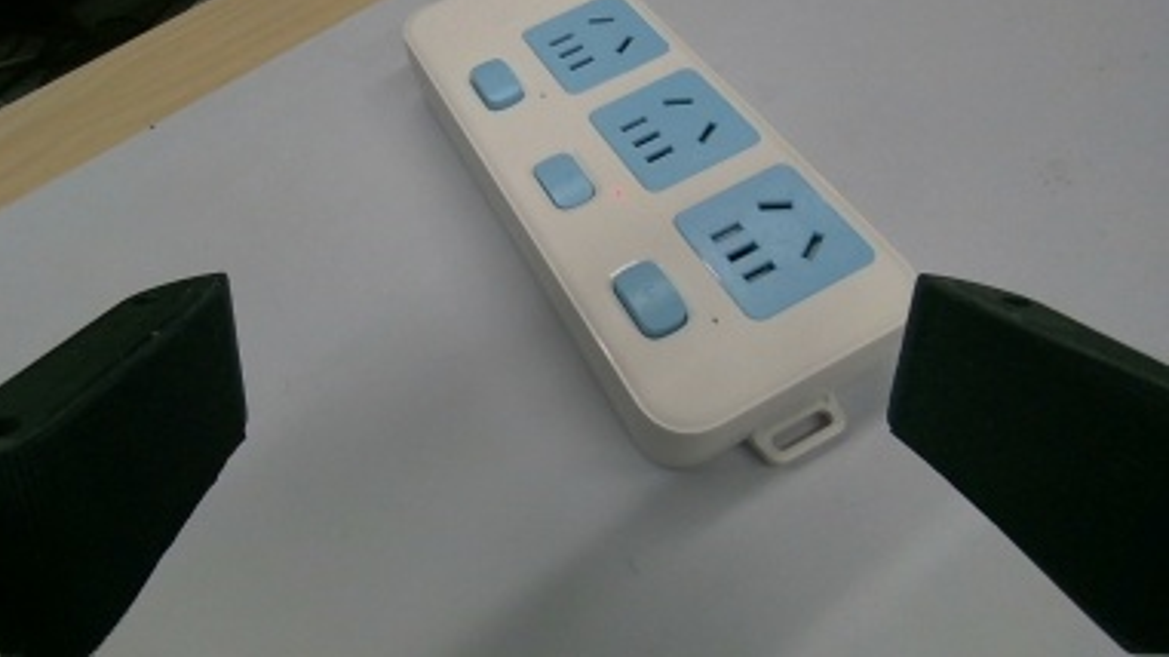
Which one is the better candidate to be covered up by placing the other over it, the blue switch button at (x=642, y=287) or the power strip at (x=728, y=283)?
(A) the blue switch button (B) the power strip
(A)
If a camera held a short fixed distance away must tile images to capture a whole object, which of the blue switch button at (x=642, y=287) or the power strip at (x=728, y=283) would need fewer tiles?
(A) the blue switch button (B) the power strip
(A)
